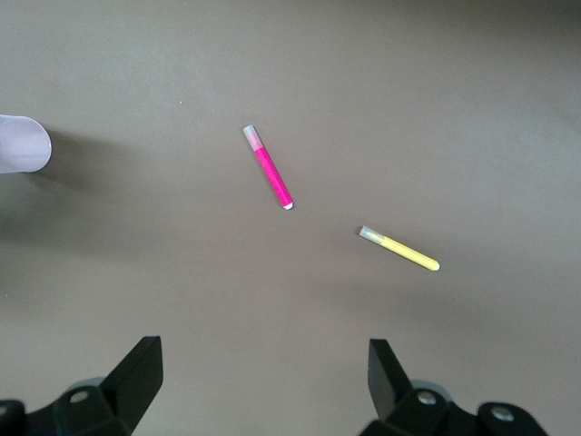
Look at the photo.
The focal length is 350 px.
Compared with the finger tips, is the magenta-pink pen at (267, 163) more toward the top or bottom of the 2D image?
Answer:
Top.
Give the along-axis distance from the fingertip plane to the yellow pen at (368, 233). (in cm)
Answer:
37 centimetres.
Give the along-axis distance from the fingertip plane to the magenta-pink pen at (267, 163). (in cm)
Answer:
36 centimetres.
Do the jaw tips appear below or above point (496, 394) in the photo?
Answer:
Above.
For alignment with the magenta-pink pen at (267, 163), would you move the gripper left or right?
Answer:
Left.
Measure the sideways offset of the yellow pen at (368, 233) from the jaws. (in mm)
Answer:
127 millimetres right.
